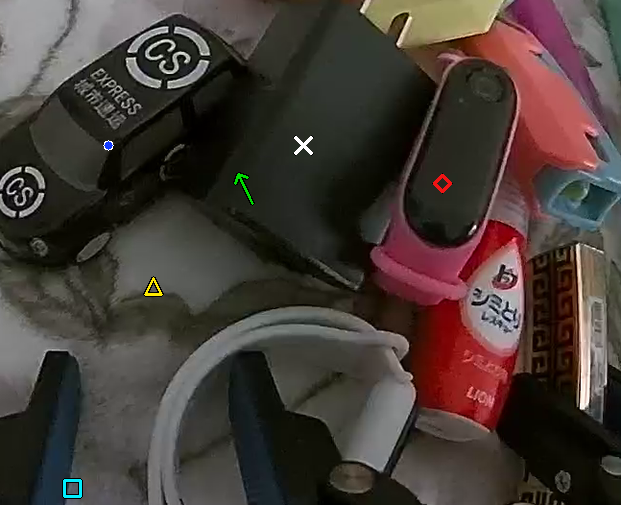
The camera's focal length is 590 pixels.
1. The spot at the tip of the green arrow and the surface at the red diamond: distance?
4.0 centimetres
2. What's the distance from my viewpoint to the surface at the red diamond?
11.3 centimetres
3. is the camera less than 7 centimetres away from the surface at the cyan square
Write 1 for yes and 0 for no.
0
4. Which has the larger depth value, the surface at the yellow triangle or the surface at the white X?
the surface at the yellow triangle
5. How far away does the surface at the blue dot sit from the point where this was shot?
11.3 centimetres
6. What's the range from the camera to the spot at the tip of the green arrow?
10.6 centimetres
